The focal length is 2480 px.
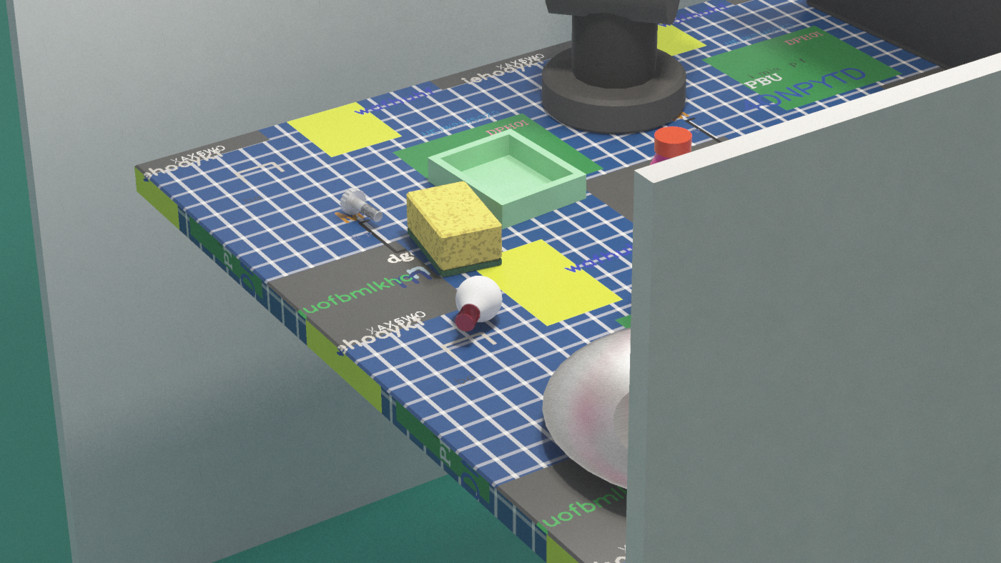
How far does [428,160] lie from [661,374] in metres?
0.688

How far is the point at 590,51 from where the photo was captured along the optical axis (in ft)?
7.602

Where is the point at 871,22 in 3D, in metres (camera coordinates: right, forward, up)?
(0.371, 2.489, 0.260)

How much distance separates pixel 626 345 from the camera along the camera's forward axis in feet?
6.483

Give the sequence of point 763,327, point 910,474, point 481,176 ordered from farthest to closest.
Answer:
point 481,176, point 910,474, point 763,327

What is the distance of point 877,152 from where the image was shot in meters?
1.612

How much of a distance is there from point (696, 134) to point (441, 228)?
0.343 metres

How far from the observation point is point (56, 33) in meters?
2.443

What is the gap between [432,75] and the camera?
2.725 meters

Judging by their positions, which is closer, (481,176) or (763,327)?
(763,327)

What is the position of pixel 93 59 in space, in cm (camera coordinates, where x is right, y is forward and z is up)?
(-40.6, 247.9, 22.1)

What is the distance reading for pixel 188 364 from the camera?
271.1 centimetres

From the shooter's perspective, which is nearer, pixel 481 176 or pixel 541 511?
pixel 541 511

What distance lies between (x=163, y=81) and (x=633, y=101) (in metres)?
0.522

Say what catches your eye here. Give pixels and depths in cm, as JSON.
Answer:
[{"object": "bulb", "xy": [477, 301], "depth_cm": 201.0}, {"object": "tray", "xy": [510, 176], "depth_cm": 224.7}]

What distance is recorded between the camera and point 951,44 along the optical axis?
2.388m

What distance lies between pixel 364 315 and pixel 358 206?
0.529ft

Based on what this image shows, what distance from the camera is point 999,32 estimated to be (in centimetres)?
229.0
